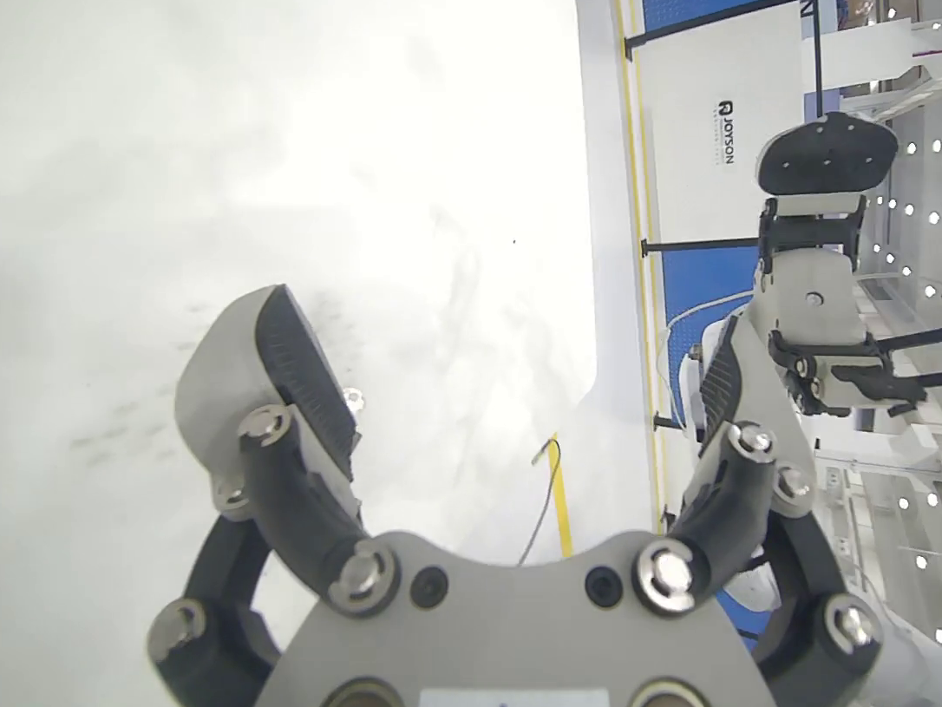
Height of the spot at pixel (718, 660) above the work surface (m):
0.239
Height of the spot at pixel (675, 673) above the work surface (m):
0.234
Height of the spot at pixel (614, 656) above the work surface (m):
0.227
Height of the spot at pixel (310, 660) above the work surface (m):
0.192
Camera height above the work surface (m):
0.241
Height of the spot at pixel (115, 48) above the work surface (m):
0.000
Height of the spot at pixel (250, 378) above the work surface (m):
0.148
